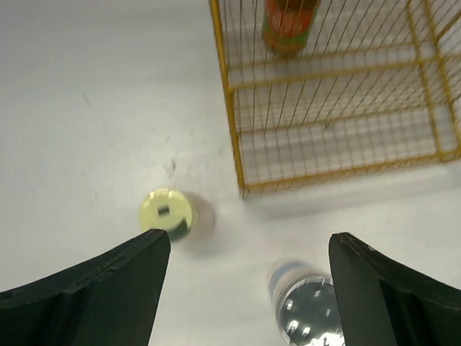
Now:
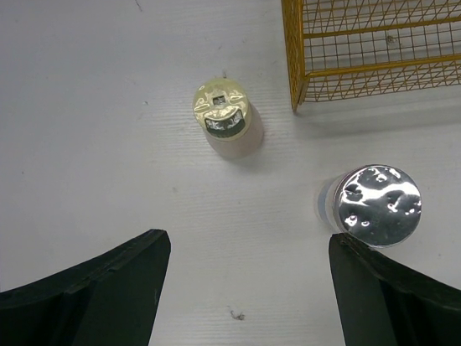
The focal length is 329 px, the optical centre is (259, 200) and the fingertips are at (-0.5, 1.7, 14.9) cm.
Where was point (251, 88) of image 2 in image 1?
[200, 175]
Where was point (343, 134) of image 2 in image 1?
[289, 217]
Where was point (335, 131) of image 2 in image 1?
[282, 213]
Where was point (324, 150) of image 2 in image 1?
[273, 231]
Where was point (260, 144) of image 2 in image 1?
[211, 229]
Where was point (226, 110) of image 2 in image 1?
[171, 221]
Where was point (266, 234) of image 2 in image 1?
[221, 318]
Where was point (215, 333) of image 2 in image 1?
out of view
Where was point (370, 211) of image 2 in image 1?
[309, 316]
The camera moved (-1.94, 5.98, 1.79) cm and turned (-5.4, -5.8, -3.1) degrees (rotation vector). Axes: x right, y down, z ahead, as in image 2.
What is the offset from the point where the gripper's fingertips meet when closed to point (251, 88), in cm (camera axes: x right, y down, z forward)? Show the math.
Same point in image 1: (200, 175)
Lens distortion: small
Corrected for the turn = (200, 175) rotated by (5.4, 5.8, 3.1) degrees = (236, 142)
Parallax in y = 142 - 88 = 54 px
Pixels from centre = 142 - 200 = -58 px
Depth = (focal length * move down - pixels from centre * move ahead) / parallax = (329 * 5.98 - (-58) * 1.79) / 54 = (1967.42 - (-103.82)) / 54 = 2071.24 / 54 = 38.4 cm
Right of the camera = (x - centre x) * depth / focal length = (251 - 259) * 38.4 / 329 = -0.9 cm
Down from the camera = (y - centre y) * depth / focal length = (88 - 200) * 38.4 / 329 = -13.1 cm
From the fingertips = (right, down, depth) - fingertips = (-0.9, -13.1, 38.4) - (-0.5, 1.7, 14.9) = (-0.4, -14.8, 23.5) cm
Would the fingertips close on that exact spot? no
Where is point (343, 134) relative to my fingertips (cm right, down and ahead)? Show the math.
Same point in image 1: (289, 217)
Lens distortion: small
Corrected for the turn = (289, 217) rotated by (5.4, 5.8, 3.1) degrees = (323, 189)
Parallax in y = 189 - 134 = 55 px
Pixels from centre = 189 - 200 = -11 px
Depth = (focal length * move down - pixels from centre * move ahead) / parallax = (329 * 5.98 - (-11) * 1.79) / 55 = (1967.42 - (-19.69)) / 55 = 1987.11 / 55 = 36.1 cm
Right of the camera = (x - centre x) * depth / focal length = (343 - 259) * 36.1 / 329 = 9.2 cm
Down from the camera = (y - centre y) * depth / focal length = (134 - 200) * 36.1 / 329 = -7.2 cm
From the fingertips = (right, down, depth) - fingertips = (9.2, -7.2, 36.1) - (-0.5, 1.7, 14.9) = (9.7, -8.9, 21.2) cm
Would the fingertips close on that exact spot? no
